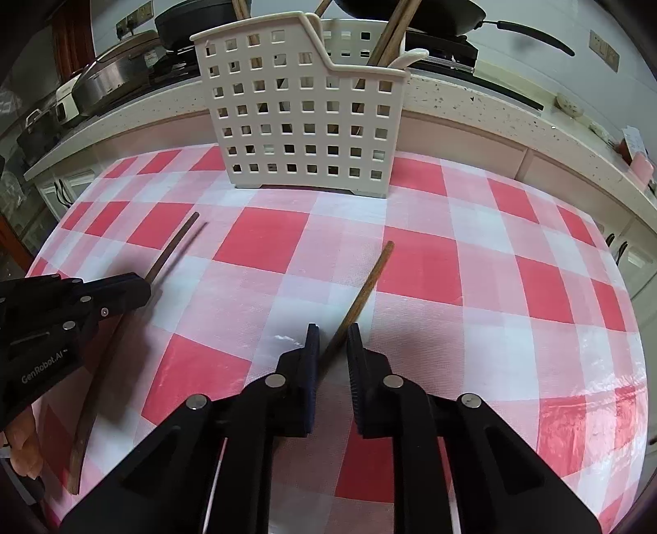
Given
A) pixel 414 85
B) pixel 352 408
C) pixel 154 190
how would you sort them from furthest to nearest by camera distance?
pixel 154 190 > pixel 414 85 > pixel 352 408

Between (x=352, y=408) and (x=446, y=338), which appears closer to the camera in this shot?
(x=352, y=408)

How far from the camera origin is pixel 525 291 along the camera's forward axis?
14.5cm

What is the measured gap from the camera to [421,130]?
0.23m

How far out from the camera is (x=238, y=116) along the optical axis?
15.5 cm

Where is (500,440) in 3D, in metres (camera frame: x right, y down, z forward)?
(0.049, 0.049, 0.048)

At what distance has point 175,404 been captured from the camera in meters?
0.10

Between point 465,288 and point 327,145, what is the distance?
13.9cm

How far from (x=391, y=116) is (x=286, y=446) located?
0.656ft

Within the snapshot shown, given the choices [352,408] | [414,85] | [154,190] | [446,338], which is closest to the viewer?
[352,408]

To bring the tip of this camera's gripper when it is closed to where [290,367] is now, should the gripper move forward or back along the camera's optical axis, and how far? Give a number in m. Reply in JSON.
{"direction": "back", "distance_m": 0.039}

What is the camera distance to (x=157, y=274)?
14.9 centimetres

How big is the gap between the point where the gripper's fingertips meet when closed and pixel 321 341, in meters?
0.006

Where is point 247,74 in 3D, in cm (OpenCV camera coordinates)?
(-5.6, -13.4, 12.7)

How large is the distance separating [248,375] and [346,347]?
0.175ft

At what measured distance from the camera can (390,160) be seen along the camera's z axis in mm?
171

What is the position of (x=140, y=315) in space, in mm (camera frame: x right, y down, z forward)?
(-131, 30, 137)

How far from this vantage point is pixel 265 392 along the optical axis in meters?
0.07

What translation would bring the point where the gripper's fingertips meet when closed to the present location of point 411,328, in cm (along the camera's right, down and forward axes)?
(4.4, -0.5, 0.4)

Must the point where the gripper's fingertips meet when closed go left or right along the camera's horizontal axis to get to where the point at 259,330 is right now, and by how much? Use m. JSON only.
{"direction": "left", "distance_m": 0.040}

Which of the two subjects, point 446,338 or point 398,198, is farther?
point 398,198

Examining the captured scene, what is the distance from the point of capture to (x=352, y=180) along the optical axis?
0.19 metres

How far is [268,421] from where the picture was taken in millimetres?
63

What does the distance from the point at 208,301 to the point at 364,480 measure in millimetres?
133

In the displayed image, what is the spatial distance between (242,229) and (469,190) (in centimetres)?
21.4

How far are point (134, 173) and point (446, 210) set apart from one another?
0.40 metres

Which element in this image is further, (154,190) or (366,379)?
(154,190)
